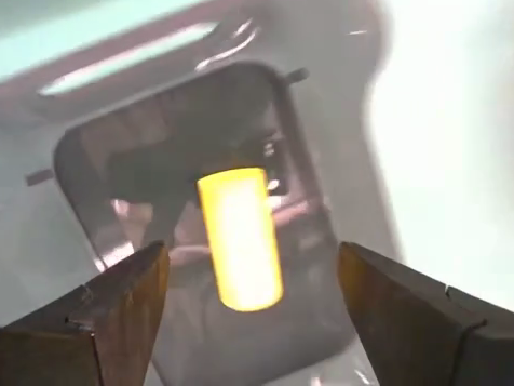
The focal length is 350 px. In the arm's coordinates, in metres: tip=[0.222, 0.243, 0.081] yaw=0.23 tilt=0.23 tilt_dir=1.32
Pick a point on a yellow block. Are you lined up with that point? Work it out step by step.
Yellow block: at (233, 191)
Spot straight below the gripper: (238, 227)
Error right in the image ≈ -0.002 m
Error up in the image ≈ 0.015 m
Image right, in the arm's axes = (cos(yaw), sin(yaw)) = (cos(0.23), sin(0.23)) = (0.974, 0.228)
Image up, in the arm's axes = (-sin(yaw), cos(yaw)) = (-0.228, 0.974)
Move = error right * image right + error up * image up = -0.002 * (0.974, 0.228) + 0.015 * (-0.228, 0.974) = (-0.005, 0.014) m
Target = tip + move = (0.222, 0.243) + (-0.005, 0.014) = (0.217, 0.257) m
Distance to move = sqrt((-0.005)^2 + 0.014^2) = 0.015 m
Lined up (within 0.02 m)? 0.015 < 0.02, so yes
